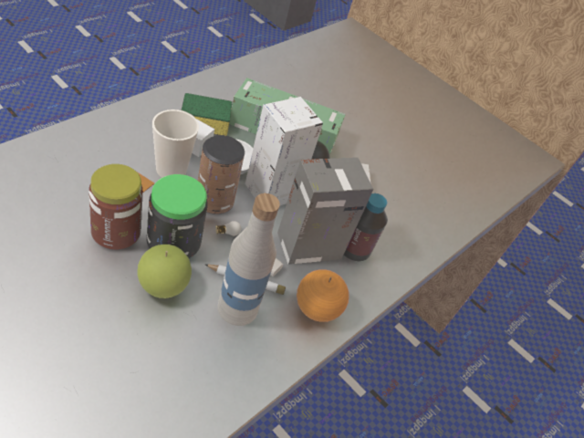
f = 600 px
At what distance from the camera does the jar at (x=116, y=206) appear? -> 82.0 cm.
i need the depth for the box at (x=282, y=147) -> 90.9 cm.
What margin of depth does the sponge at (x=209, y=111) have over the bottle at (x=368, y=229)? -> 16.5 cm.
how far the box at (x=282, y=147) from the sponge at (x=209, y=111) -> 24.6 cm.
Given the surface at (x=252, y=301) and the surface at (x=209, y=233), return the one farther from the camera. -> The surface at (x=209, y=233).
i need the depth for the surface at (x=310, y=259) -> 95.6 cm.
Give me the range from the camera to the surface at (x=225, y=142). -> 92.3 cm.
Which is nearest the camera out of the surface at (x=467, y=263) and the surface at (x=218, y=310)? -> The surface at (x=218, y=310).
